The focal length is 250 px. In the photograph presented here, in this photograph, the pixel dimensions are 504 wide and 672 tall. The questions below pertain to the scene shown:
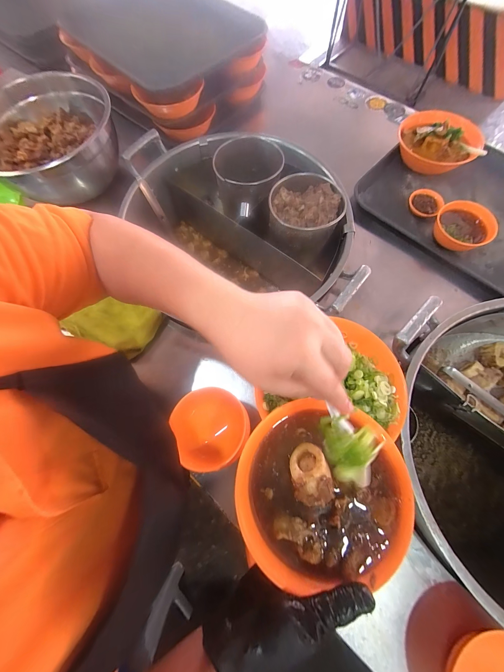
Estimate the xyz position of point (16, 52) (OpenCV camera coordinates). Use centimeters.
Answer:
(-78.5, -94.3, 82.0)

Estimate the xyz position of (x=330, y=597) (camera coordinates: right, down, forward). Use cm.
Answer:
(6.7, 22.4, 21.0)

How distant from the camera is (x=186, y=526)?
4.205 feet

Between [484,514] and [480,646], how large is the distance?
0.372m

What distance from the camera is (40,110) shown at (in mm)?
563

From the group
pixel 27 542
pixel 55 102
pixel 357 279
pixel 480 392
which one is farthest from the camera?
pixel 55 102

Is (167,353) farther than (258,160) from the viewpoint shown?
No

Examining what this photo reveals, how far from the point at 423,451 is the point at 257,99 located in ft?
3.332

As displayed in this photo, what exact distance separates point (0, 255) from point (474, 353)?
0.744 meters

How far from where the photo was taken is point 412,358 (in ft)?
1.281

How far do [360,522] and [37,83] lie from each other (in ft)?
3.302

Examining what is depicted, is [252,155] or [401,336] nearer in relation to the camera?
[401,336]

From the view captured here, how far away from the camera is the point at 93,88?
0.533m

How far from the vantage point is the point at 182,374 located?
45.8cm

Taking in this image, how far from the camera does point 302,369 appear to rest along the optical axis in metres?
0.177

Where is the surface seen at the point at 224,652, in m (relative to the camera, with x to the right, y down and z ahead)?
(-0.023, 0.256, 0.199)

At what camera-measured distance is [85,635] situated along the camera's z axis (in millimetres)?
155

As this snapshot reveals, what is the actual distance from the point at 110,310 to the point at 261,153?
0.484 metres

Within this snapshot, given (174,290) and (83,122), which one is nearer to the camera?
(174,290)

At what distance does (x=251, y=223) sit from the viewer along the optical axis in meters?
0.535

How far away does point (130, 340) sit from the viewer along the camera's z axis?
1.454 ft

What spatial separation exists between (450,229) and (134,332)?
64.7cm

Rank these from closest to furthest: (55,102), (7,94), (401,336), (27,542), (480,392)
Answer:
1. (27,542)
2. (401,336)
3. (480,392)
4. (7,94)
5. (55,102)
